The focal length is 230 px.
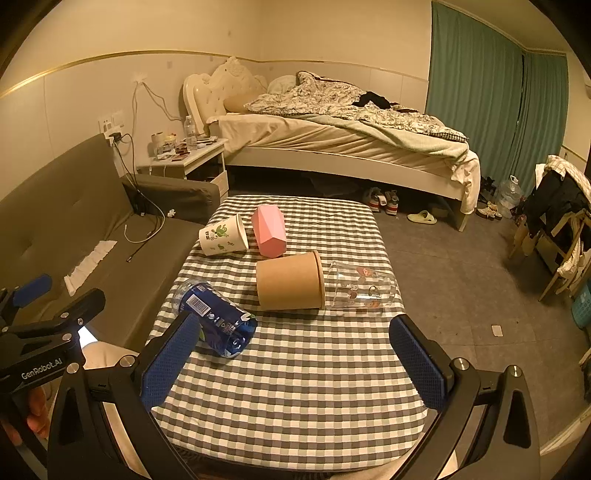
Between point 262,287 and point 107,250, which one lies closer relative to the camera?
point 262,287

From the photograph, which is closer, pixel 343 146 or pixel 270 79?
pixel 343 146

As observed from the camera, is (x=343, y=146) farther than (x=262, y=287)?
Yes

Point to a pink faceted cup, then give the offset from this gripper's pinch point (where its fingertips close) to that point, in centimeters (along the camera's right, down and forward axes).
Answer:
[269, 231], offset (-4.8, -6.5, 27.2)

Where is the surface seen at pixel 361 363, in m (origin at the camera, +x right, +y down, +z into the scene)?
(0.088, 0.156, 0.269)

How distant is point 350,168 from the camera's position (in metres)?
1.364

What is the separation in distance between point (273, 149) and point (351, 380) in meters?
1.411

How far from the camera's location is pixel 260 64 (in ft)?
6.986

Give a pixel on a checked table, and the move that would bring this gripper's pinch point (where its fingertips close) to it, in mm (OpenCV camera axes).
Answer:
[295, 369], offset (-1, 120, 136)

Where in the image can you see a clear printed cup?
(364, 288)

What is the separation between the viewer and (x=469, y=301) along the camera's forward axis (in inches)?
36.76

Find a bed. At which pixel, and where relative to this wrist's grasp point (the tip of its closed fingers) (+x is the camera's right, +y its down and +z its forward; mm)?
(332, 147), offset (230, -657, 1189)

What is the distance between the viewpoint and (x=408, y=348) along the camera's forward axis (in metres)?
0.087

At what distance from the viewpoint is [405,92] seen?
6.596 ft

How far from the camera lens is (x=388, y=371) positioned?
25.7 centimetres

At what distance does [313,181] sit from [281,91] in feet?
2.736

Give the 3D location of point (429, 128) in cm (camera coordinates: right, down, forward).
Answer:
(85.8, -76.5, 113.5)

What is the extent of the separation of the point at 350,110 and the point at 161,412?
168.5 centimetres

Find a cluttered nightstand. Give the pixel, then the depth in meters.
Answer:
(192, 158), 1.038 meters

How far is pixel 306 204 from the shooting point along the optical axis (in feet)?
1.891

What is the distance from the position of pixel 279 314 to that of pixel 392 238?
1.171 m

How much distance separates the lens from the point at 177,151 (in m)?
1.078

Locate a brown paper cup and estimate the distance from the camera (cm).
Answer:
(290,280), 29.3 cm
